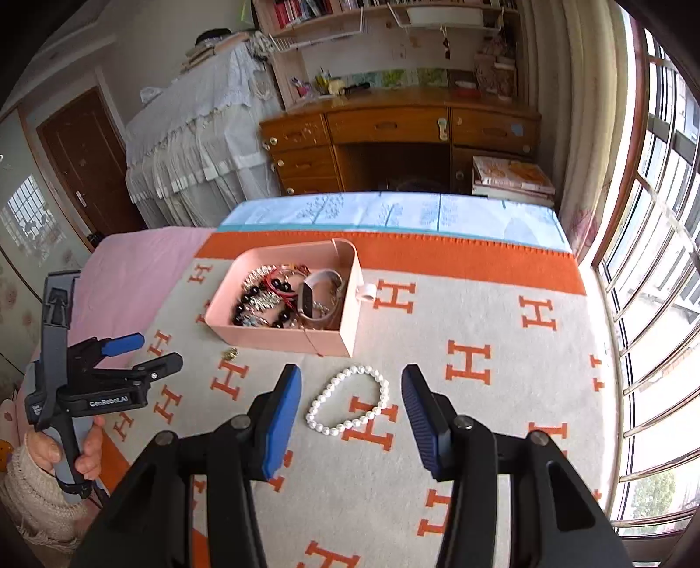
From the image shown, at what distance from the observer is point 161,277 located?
26.92 inches

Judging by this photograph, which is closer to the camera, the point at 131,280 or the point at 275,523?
the point at 275,523

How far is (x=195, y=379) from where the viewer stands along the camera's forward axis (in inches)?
11.33

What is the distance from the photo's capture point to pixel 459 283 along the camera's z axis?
300 mm

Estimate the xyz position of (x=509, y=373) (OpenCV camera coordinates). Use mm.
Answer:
(154, 70, 221)

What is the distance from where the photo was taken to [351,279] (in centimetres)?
27.3

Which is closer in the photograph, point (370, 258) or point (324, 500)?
point (324, 500)

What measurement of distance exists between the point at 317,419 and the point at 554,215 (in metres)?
0.476

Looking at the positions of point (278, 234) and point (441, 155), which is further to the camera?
point (441, 155)

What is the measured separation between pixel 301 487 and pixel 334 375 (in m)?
0.118

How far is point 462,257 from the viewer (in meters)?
0.324

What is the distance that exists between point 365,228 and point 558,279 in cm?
29.1

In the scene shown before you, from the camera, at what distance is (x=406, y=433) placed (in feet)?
0.693

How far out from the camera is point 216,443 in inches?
2.37

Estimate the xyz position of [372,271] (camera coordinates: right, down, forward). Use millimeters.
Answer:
(27, -38, 339)

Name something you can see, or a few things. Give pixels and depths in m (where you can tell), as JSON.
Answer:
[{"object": "white pearl bracelet", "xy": [312, 413]}, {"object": "barred window", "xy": [647, 261]}, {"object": "small gold pendant", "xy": [231, 353], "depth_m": 0.299}, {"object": "wooden desk", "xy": [393, 127], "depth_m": 0.849}, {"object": "pink open box", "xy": [285, 338], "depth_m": 0.265}]

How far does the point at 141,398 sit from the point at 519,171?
94.9cm

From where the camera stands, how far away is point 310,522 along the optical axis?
17.2 cm
